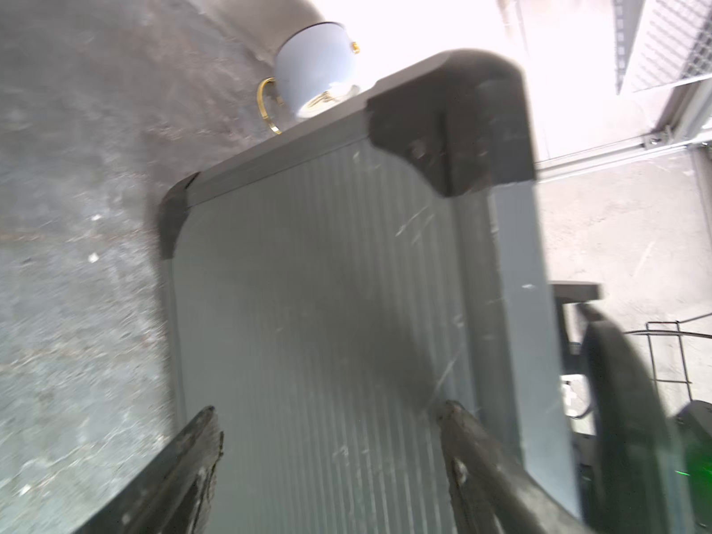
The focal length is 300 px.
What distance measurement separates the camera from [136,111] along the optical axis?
20.1 centimetres

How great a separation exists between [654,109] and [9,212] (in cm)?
82.1

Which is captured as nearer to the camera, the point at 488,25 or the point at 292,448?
the point at 292,448

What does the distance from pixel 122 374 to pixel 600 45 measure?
602 mm

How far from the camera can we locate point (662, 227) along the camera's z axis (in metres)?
0.613

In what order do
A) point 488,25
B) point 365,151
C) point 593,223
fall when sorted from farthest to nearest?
point 593,223 → point 488,25 → point 365,151

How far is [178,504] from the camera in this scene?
6.9 centimetres

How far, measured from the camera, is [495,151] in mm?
102

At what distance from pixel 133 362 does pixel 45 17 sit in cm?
20.9

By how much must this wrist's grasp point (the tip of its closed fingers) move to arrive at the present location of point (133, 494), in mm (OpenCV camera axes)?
(-36, -6, -40)

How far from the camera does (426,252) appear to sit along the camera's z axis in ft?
0.368

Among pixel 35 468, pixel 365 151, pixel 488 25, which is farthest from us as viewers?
pixel 488 25

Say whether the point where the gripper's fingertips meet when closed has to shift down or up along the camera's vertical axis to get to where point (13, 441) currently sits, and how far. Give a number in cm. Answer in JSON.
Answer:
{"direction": "down", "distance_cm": 3.6}

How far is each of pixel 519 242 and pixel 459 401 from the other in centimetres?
5.4

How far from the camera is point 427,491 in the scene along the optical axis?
11.3 cm

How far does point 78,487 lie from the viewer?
0.159 m

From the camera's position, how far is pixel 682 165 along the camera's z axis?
0.606 m

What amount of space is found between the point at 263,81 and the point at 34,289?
0.262 m

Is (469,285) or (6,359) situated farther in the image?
(6,359)

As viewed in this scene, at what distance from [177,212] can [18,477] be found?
154 mm

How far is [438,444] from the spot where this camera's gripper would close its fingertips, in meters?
0.041

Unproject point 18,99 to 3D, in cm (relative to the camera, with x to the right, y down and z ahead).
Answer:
(-19.2, -8.9, 15.0)

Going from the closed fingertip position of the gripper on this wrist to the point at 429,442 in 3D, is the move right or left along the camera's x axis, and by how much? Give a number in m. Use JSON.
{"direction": "right", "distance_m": 0.034}

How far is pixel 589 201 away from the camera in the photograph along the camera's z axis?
0.672 metres

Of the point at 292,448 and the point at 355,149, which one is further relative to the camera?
the point at 292,448

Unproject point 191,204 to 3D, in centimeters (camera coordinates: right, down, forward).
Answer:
(-10.7, -3.8, 18.3)

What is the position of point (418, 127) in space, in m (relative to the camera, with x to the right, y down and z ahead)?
(0.023, -0.049, 0.113)
